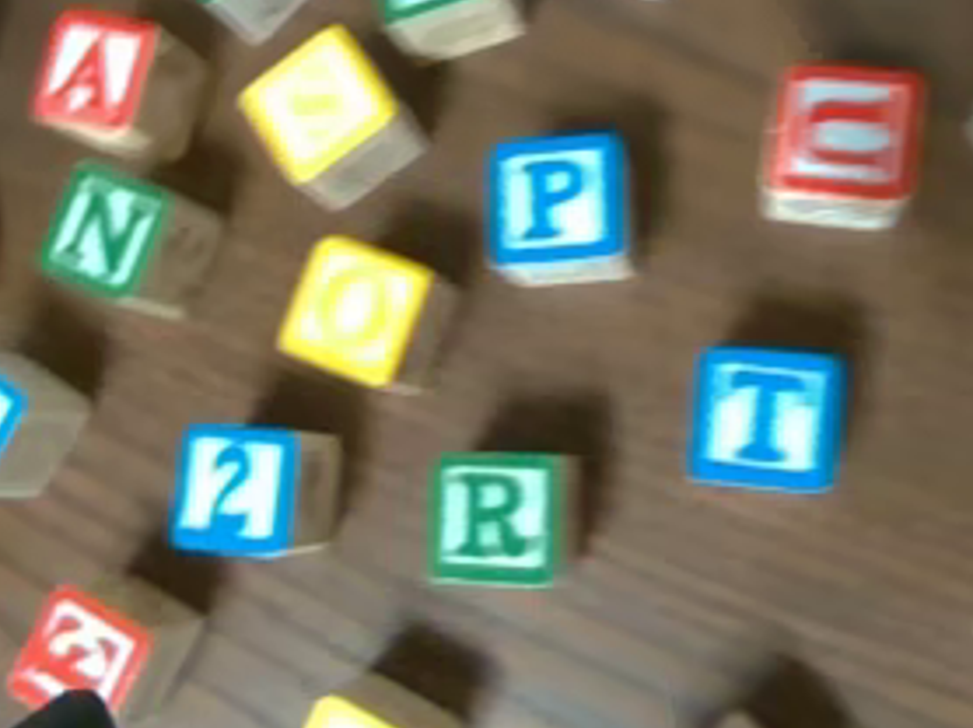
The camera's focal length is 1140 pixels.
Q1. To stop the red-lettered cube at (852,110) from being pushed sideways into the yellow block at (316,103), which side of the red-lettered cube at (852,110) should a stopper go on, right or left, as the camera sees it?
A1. left

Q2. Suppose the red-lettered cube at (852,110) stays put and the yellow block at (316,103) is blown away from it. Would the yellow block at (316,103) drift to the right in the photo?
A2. no

